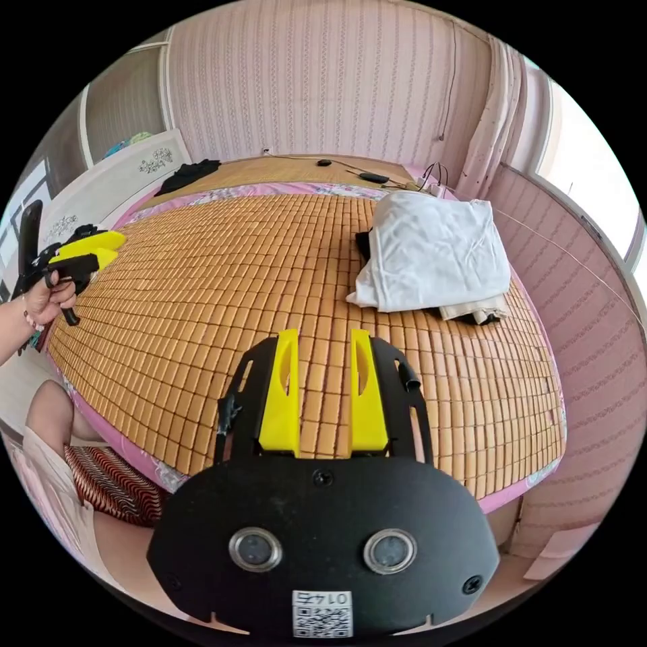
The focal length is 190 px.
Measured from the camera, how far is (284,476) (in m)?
0.043

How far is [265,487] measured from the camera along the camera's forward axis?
40 mm

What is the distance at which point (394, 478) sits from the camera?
0.041 m

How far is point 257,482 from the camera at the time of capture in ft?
0.134

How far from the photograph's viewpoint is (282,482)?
41mm
